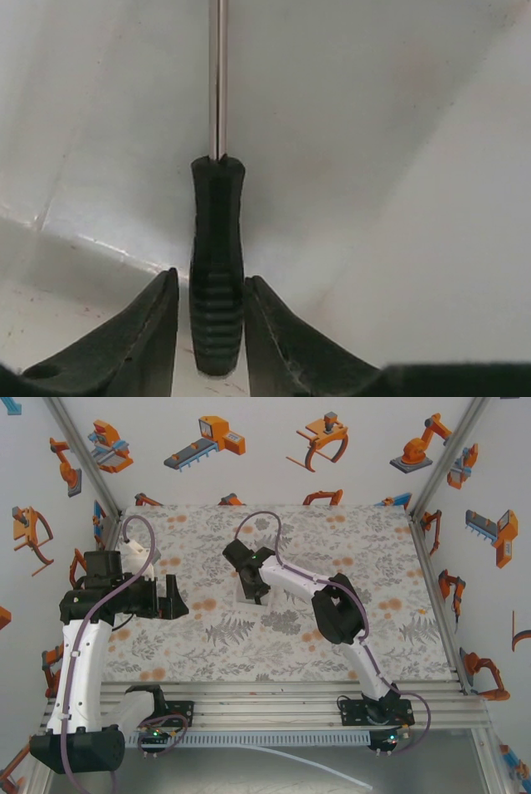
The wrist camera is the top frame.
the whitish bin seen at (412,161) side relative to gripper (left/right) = right
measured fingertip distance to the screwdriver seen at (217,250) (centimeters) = 1.3
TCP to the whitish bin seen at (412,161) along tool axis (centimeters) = 3.2
